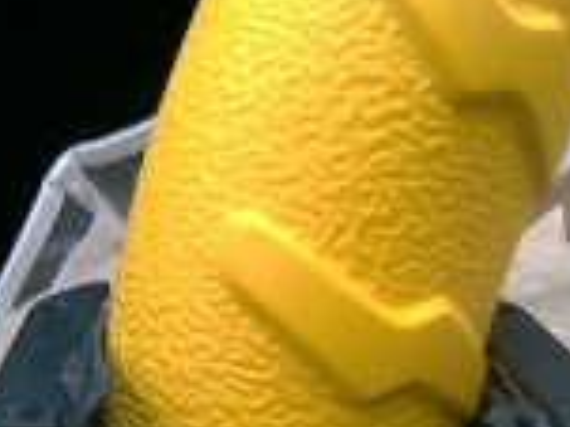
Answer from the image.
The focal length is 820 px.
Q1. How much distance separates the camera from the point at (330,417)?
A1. 7.4 cm.

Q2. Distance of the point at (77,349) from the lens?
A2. 8.6 cm.

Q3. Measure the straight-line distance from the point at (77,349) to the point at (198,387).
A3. 1.8 cm.

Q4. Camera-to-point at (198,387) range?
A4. 7.5 cm.

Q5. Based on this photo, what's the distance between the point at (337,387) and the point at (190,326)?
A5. 1.5 cm.

